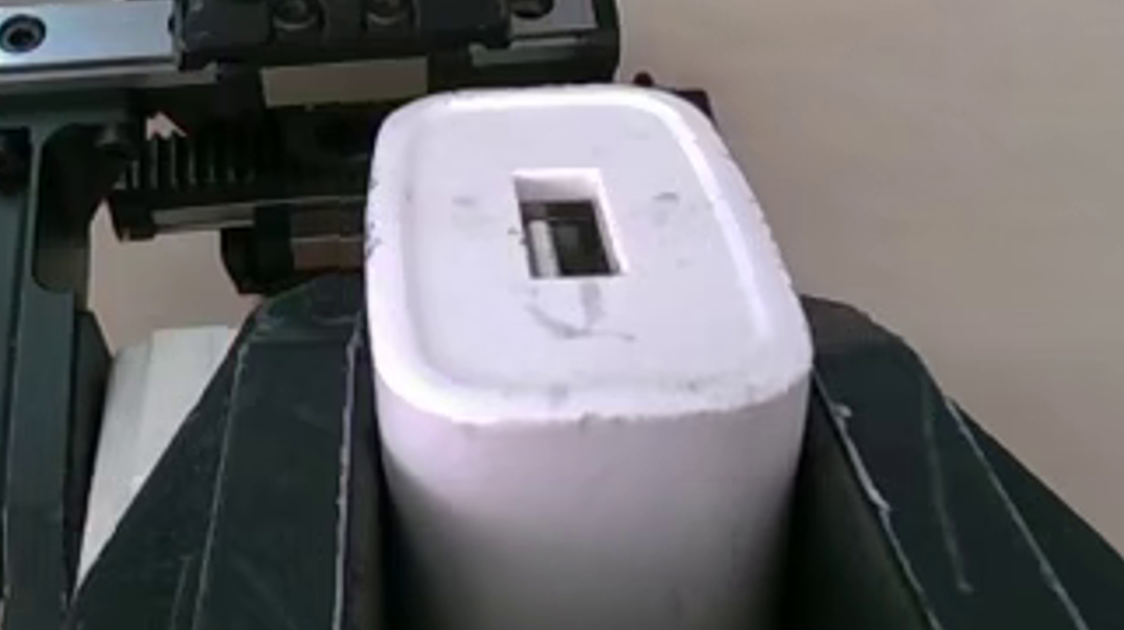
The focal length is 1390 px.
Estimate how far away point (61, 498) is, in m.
0.126
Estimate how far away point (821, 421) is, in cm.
7.2
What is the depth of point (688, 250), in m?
0.079
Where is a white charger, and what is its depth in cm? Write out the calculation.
Pixel: (586, 334)
Endpoints: (402, 551), (783, 534)
Span in the image = sqrt((783 - 402)^2 + (551 - 534)^2) = 381 px
Real span ≈ 2.0 cm
Distance from the camera = focal length * real span / span in the image = 1390 * 2.0 / 381 = 7.3 cm
